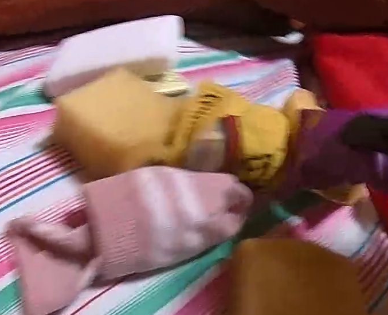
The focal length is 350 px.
Operator: Quick one: depth of the spot at x=12, y=311? (in m)
Robot: 0.14 metres
Operator: So which is further, the spot at x=111, y=42 or the spot at x=280, y=174?
Robot: the spot at x=111, y=42
Operator: How much greater is the camera distance to the spot at x=71, y=203 than to the spot at x=170, y=232? (in m)
Robot: 0.04 metres
Operator: How far is the spot at x=248, y=305 away from the spot at x=170, y=232? (in m)
Robot: 0.04 metres
Operator: How far is it from the spot at x=111, y=42 over to the spot at x=12, y=311? (in m)
Robot: 0.19 metres
Operator: Need depth of the spot at x=158, y=244 from the camera. (in m)
Robot: 0.14 metres
Operator: How far is the spot at x=248, y=305 from where the picture was taken? (in m)
Robot: 0.13 metres
Operator: Now find how far the spot at x=280, y=174 is from the spot at x=71, y=203. (in m)
Robot: 0.11 metres
